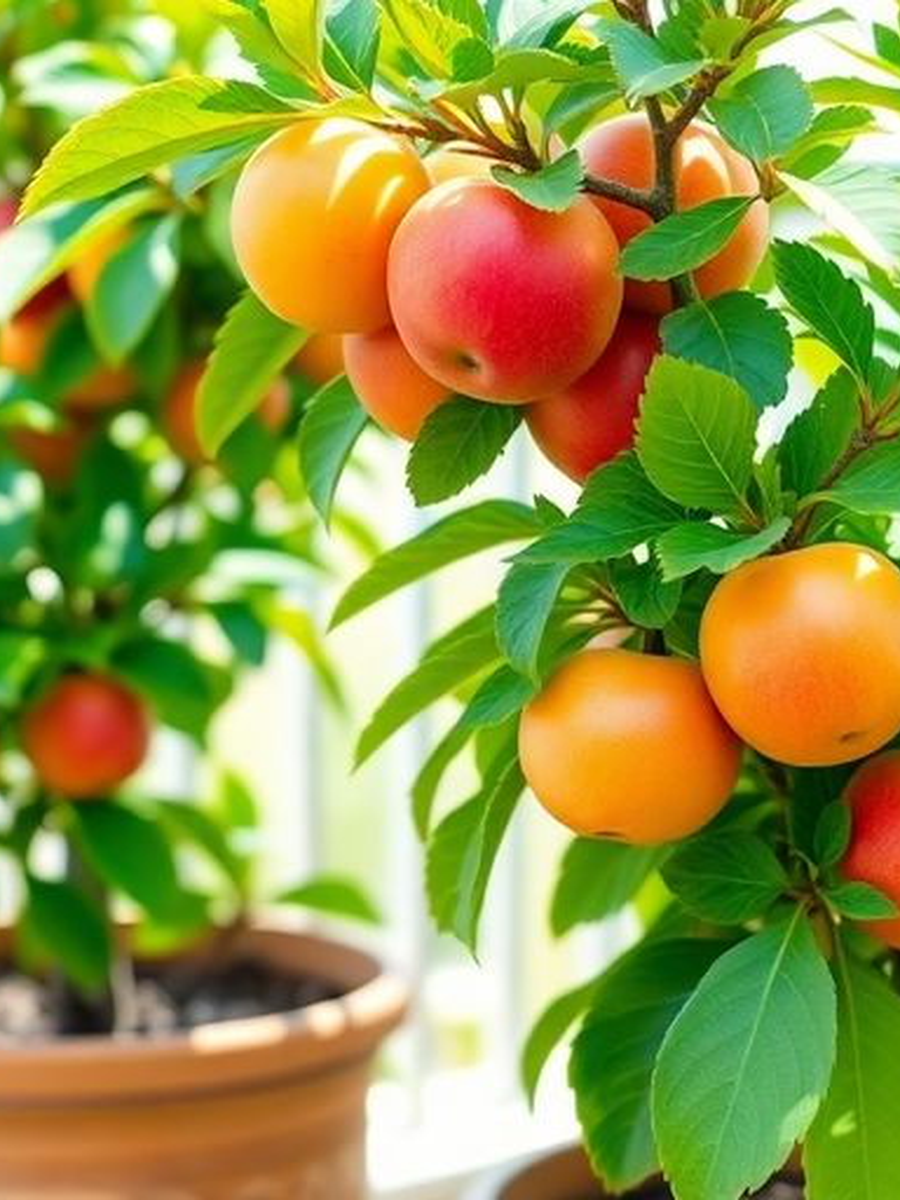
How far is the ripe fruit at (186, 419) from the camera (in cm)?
131.3
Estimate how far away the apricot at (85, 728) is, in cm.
127.7
